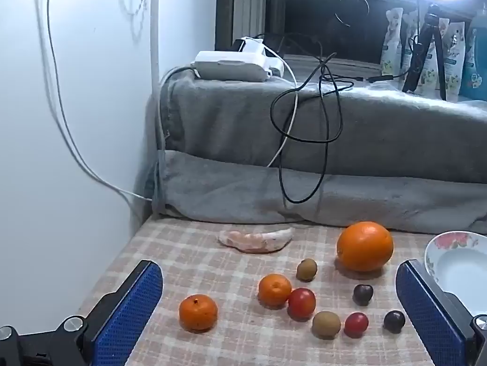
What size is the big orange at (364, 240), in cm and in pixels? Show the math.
Real span ≈ 6.3 cm
Endpoints: (364, 221), (364, 271)
Apparent span = 271 - 221 = 50 px
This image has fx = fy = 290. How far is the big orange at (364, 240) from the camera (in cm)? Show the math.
Distance from the camera = focal length * real span / apparent span = 290 * 6.3 / 50 = 36.5 cm
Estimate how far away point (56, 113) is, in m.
0.234
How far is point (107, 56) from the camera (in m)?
0.304
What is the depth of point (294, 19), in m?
1.065
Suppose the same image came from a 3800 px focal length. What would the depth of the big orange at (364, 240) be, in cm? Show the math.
Distance from the camera = focal length * real span / apparent span = 3800 * 6.3 / 50 = 478.8 cm
